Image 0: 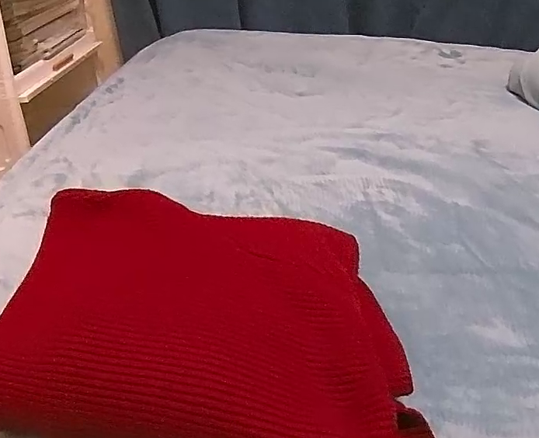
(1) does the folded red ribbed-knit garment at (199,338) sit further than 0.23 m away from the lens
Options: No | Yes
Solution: Yes
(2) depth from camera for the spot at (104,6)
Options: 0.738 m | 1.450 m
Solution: 1.450 m
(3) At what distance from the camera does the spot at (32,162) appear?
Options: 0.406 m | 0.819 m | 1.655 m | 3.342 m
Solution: 0.819 m
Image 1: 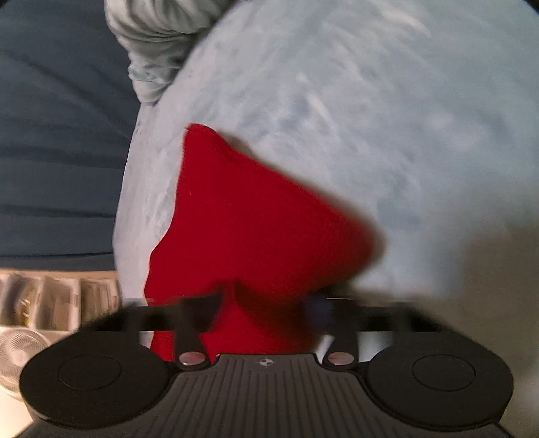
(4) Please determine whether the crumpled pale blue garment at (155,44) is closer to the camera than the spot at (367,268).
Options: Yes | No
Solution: No
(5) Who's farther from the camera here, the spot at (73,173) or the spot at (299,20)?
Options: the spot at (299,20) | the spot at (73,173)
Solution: the spot at (73,173)
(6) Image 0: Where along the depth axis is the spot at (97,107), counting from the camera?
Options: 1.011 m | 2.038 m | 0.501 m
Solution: 1.011 m
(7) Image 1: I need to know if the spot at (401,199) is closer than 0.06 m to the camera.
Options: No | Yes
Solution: No
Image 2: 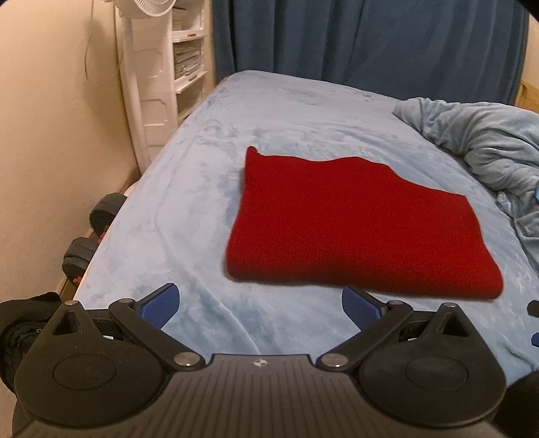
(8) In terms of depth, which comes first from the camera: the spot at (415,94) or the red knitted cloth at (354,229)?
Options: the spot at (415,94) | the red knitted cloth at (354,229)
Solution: the red knitted cloth at (354,229)
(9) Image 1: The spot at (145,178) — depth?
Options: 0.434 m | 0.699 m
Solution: 0.699 m
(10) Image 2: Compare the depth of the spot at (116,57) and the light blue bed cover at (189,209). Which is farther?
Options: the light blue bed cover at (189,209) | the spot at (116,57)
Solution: the spot at (116,57)
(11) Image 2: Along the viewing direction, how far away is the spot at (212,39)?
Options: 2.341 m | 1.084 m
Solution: 1.084 m
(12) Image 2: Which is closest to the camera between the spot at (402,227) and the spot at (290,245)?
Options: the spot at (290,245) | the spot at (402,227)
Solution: the spot at (290,245)
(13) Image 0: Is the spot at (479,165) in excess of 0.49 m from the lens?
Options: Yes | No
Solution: Yes
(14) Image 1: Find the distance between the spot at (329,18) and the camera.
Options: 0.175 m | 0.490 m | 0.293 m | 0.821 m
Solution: 0.175 m
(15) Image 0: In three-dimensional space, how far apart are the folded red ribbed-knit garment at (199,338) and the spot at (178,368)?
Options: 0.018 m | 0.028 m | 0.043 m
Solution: 0.028 m
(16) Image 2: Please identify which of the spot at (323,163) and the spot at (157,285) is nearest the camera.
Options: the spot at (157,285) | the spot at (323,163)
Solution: the spot at (157,285)
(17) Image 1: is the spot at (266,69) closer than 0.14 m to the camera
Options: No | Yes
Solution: No
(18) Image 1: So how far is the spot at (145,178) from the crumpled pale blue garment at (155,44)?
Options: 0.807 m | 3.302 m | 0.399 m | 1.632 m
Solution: 0.399 m
